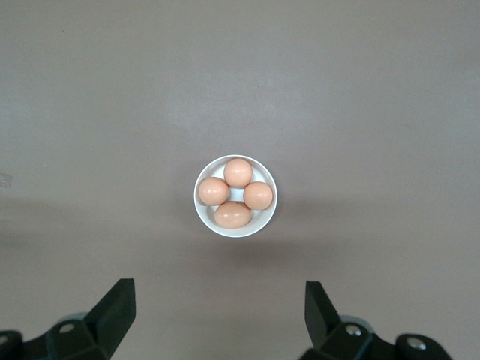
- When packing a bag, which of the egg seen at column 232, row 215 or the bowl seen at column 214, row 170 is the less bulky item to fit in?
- the egg
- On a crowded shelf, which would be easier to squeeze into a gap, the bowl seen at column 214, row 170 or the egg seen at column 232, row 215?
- the egg
